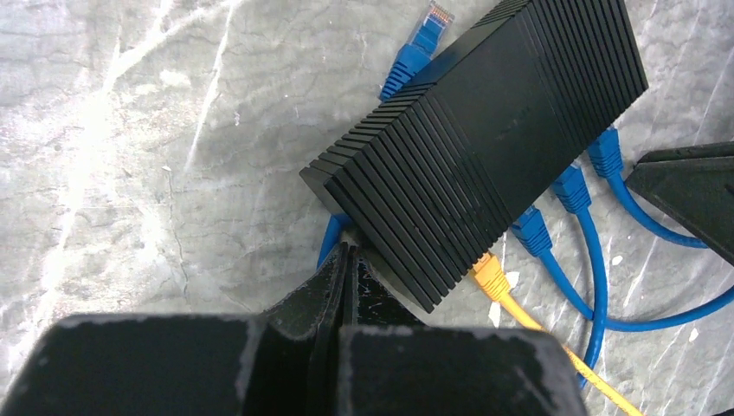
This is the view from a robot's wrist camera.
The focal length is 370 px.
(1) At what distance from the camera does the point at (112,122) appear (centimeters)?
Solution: 12.1 cm.
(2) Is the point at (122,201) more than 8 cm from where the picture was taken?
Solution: Yes.
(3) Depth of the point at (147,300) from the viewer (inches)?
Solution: 5.2 in.
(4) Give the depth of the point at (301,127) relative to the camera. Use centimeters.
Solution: 14.2 cm.
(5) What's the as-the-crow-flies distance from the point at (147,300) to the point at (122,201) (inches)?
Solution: 1.4 in.
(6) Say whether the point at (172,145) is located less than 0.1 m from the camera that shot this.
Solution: No.
